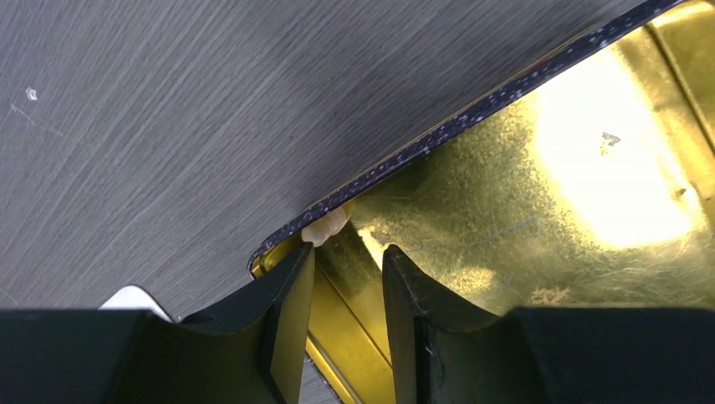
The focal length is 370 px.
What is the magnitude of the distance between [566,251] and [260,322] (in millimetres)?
145

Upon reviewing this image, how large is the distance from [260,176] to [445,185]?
0.312ft

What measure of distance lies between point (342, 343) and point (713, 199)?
165 mm

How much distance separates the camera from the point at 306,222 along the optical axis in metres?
0.132

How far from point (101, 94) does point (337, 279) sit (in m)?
0.167

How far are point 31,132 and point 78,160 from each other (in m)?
0.036

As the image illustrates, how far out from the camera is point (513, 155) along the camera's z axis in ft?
0.505

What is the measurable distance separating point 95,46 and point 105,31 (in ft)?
0.037

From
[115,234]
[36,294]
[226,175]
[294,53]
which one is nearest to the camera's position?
[294,53]

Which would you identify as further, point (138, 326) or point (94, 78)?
point (94, 78)

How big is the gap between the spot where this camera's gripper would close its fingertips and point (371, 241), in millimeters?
37

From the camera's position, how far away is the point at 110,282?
251 millimetres

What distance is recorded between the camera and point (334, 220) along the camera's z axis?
17.1 centimetres

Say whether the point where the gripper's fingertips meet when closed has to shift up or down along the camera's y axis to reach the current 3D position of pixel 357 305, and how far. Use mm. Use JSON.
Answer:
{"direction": "down", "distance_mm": 36}

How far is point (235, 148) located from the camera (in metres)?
0.191

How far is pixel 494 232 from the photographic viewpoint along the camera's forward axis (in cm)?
16.6

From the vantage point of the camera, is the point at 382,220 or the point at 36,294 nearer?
the point at 382,220

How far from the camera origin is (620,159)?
144 mm

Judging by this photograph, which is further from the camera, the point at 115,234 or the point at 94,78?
the point at 115,234

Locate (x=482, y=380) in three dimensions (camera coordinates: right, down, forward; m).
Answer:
(0.016, 0.021, 0.044)

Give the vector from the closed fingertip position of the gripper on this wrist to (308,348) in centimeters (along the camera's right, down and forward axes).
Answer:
(-1.6, 4.1, 0.1)

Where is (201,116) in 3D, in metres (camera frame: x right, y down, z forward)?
(-0.080, -0.047, 0.190)

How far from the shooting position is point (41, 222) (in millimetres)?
250

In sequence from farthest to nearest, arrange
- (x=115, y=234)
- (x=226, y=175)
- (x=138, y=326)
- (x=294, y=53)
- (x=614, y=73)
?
(x=115, y=234) > (x=226, y=175) > (x=294, y=53) > (x=614, y=73) > (x=138, y=326)

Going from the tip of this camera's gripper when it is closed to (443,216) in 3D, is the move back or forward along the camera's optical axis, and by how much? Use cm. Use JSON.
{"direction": "forward", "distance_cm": 2.1}

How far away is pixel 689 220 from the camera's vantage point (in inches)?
5.73

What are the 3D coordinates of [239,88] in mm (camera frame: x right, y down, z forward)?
(-56, -58, 180)
